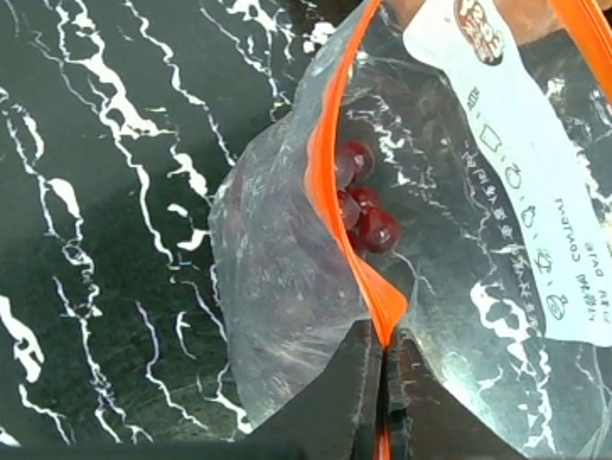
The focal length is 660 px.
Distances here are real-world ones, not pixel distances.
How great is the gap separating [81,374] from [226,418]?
3.29 inches

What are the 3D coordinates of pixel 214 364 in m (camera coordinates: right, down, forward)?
(-0.051, 0.077, 0.379)

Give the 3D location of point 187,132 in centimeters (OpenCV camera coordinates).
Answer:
(-6.9, -5.8, 40.8)

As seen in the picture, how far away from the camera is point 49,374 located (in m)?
0.380

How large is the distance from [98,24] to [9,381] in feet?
0.709

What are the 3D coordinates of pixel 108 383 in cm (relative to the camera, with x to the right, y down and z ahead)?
(-10.8, 8.6, 37.8)

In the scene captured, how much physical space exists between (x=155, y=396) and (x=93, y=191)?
0.408ft

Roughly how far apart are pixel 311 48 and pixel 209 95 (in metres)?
0.069

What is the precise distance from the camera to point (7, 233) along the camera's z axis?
1.304ft

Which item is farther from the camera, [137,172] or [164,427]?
[137,172]

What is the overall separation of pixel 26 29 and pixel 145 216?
138 millimetres

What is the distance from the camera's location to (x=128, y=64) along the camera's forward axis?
1.372ft

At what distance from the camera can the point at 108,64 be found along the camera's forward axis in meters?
0.418

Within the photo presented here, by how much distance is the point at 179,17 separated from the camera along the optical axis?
424 millimetres

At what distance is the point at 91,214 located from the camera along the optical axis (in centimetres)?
39.9

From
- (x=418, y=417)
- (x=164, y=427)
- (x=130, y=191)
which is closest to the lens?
(x=418, y=417)

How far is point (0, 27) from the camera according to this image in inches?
16.70

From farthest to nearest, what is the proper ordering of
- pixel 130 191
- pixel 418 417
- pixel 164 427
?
1. pixel 130 191
2. pixel 164 427
3. pixel 418 417

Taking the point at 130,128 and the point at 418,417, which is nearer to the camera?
the point at 418,417

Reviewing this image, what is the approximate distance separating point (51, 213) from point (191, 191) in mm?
79

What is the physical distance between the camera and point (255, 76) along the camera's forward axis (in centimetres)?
41.5

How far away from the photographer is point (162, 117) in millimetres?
411
